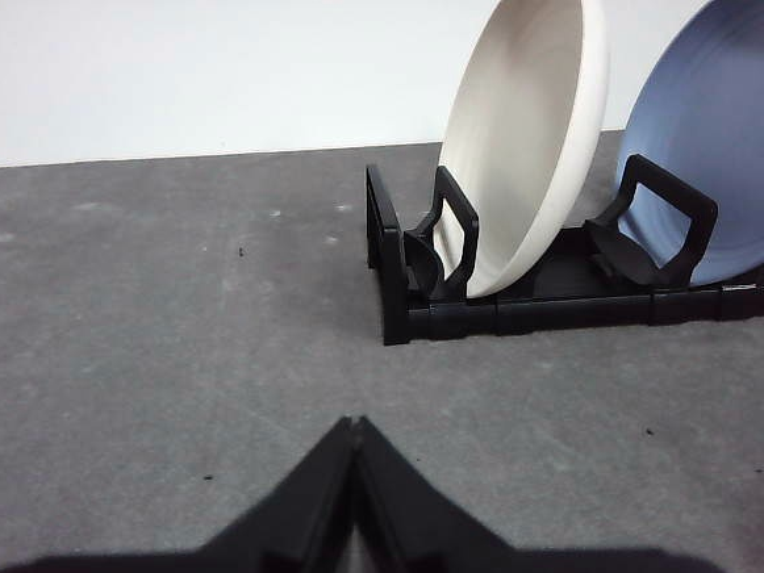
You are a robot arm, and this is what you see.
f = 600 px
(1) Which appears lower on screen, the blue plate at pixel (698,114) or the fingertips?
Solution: the fingertips
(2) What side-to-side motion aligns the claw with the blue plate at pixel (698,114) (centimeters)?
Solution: 24.5 to the right
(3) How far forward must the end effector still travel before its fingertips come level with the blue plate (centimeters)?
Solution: 34.6
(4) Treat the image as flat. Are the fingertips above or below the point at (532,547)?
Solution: above
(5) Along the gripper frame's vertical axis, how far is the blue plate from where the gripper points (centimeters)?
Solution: 5.6 up
